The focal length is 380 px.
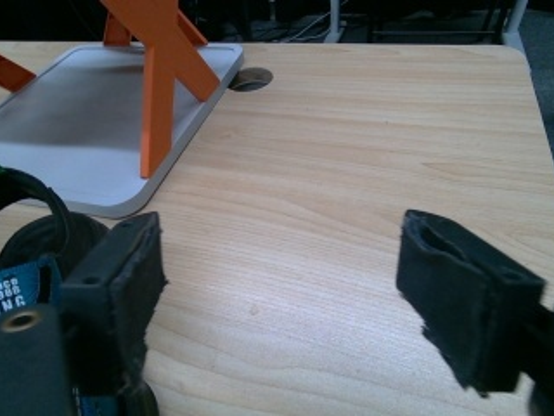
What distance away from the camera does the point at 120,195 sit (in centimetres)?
26.5

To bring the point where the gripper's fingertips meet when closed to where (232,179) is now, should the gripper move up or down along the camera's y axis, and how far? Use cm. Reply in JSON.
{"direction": "up", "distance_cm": 2.8}

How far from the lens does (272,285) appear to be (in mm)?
217

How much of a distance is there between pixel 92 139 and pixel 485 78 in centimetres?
35.1

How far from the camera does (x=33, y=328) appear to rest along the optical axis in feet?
0.19

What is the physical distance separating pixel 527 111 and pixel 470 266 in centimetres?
29.3

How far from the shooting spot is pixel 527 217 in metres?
0.24

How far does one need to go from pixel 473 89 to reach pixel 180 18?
30.1cm

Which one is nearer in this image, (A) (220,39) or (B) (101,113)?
(B) (101,113)

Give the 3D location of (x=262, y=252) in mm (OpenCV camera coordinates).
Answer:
(-10, 27, 234)

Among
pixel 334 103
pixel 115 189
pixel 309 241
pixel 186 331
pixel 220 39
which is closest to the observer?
pixel 186 331

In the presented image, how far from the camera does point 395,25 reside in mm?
1947

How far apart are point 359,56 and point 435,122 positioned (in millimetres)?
131

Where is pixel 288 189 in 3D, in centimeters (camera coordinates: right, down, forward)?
(0.7, -1.3, 27.0)

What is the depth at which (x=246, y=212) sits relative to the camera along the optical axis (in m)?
0.26

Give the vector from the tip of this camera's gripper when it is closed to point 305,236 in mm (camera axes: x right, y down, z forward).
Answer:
(17, 12, 127)

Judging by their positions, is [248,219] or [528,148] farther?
[528,148]

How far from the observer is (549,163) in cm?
26.6

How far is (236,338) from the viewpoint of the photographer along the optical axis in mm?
197

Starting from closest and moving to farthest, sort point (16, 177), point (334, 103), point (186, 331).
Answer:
point (16, 177)
point (186, 331)
point (334, 103)

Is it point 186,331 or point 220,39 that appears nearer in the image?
point 186,331

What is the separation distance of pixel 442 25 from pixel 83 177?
6.731ft

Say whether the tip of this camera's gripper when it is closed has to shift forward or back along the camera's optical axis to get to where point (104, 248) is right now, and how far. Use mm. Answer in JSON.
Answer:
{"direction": "back", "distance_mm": 35}

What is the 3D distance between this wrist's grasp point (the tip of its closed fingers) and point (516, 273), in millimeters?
60

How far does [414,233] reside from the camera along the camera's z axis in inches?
3.69

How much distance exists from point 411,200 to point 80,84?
36.1cm

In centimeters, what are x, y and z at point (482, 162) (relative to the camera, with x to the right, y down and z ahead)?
(14.2, -3.2, 27.3)
